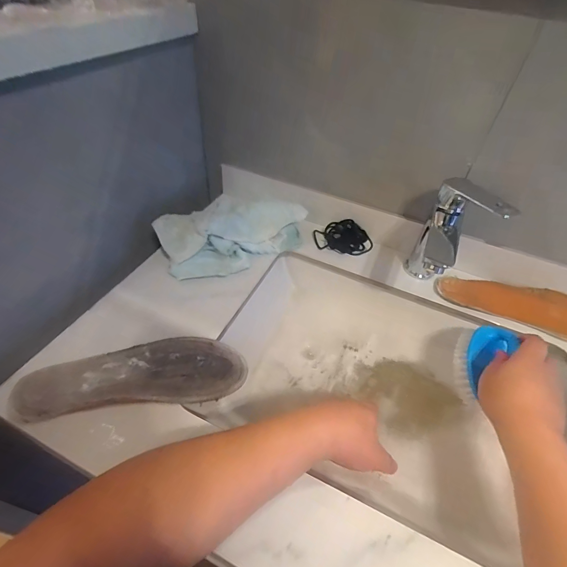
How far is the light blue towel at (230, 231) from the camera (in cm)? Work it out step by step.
Edge pixels: (167, 256), (305, 208)
Real size ≈ 24.0 cm
Size in the image = √((305 - 167)² + (256 - 208)²) = 146 px
Focal length ≈ 330 px
Depth = focal length × real size / size in the image = 330 × 24.0 / 146 = 54.2 cm
